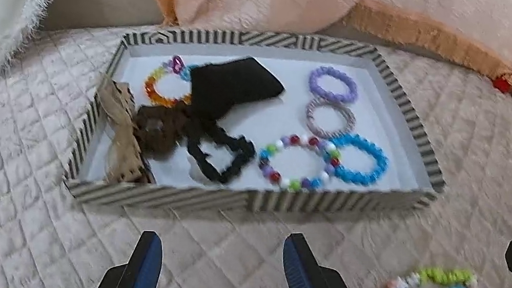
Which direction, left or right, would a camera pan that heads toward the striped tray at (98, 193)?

Left.

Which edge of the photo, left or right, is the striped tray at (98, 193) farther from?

Right.

